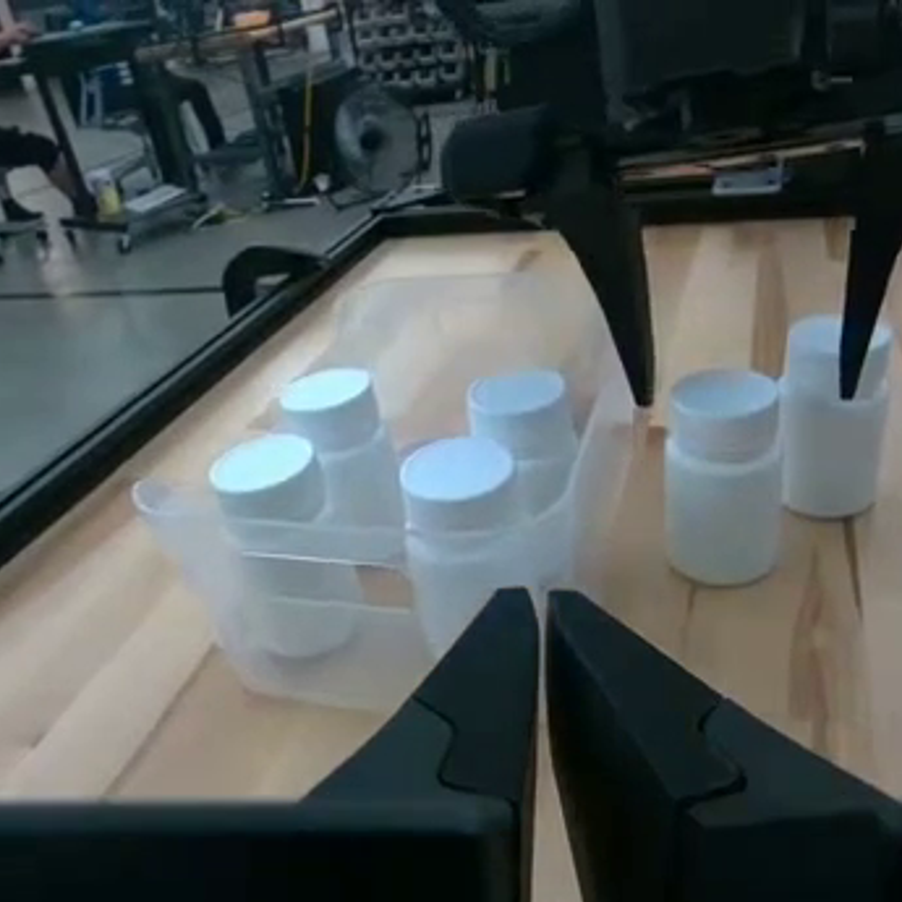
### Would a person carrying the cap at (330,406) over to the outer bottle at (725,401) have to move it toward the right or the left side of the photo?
right

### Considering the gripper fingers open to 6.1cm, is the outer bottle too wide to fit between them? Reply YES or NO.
NO

